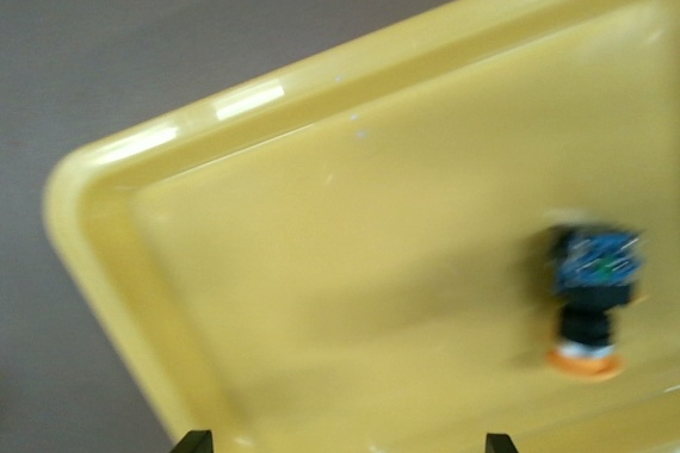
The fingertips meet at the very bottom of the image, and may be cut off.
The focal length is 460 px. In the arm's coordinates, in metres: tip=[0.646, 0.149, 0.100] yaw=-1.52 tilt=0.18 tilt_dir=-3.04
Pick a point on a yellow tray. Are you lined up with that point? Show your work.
Yellow tray: pixel (303, 253)
Going straight down, the gripper lands at: (362, 328)
Gap right in the picture ≈ -0.030 m
Gap up in the picture ≈ 0.045 m
Picture right, in the arm's axes = (cos(yaw), sin(yaw)) = (cos(-1.52), sin(-1.52)) = (0.051, -0.999)
Picture up, in the arm's axes = (-sin(yaw), cos(yaw)) = (0.999, 0.051)
Move = gap right * picture right + gap up * picture up = -0.030 * (0.051, -0.999) + 0.045 * (0.999, 0.051) = (0.043, 0.032) m
Target = tip + move = (0.646, 0.149) + (0.043, 0.032) = (0.689, 0.181) m
Length of the move = sqrt(0.043^2 + 0.032^2) = 0.054 m
Lined up (within 0.02 m)? 0.054 >= 0.02, so no
